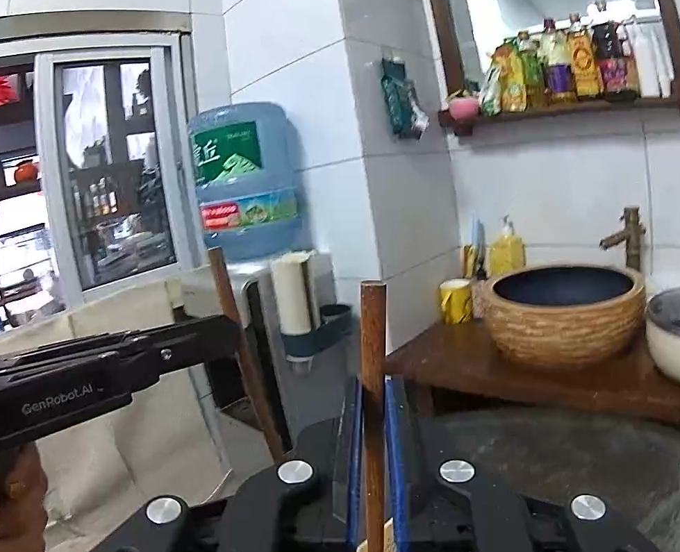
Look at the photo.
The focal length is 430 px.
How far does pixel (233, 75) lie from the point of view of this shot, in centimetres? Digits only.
123.4
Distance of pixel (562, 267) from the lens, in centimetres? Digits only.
100.4
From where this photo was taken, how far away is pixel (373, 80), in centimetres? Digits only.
99.0
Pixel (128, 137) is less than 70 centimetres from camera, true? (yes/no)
No.
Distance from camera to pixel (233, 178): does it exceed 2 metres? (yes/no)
No.
